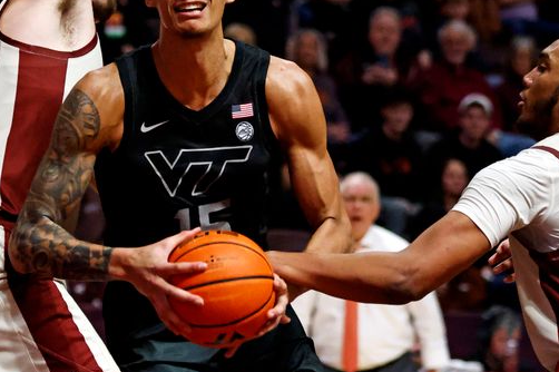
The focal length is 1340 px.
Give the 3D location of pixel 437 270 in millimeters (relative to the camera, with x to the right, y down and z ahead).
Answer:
(474, 253, 4045)

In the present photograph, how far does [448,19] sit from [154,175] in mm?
8099

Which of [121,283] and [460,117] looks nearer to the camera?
[121,283]

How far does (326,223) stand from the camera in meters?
4.69

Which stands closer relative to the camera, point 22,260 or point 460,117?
point 22,260

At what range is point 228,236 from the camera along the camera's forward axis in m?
4.03

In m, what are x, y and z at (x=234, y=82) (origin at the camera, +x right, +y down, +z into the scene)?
(-0.16, -0.36, 4.65)

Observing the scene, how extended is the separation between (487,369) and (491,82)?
12.5 ft

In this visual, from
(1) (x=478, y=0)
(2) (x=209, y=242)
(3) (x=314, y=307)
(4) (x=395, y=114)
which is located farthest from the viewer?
(1) (x=478, y=0)

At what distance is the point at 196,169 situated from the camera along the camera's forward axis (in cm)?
454

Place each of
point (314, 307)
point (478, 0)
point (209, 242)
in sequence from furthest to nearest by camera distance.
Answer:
point (478, 0)
point (314, 307)
point (209, 242)

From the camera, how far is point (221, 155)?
4.56m

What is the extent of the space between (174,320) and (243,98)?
39.5 inches

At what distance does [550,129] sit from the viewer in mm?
4430

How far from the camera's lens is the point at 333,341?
8236 mm

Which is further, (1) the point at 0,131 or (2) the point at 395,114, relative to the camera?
(2) the point at 395,114

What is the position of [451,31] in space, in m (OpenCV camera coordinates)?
(1.47, -1.32, 11.47)

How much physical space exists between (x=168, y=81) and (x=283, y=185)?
5.31m

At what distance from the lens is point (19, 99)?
14.8ft

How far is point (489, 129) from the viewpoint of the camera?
1061 centimetres

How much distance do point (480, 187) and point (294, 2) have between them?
7.97 meters

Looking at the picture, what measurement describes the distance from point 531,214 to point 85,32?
65.8 inches

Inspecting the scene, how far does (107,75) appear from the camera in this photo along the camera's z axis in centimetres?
454
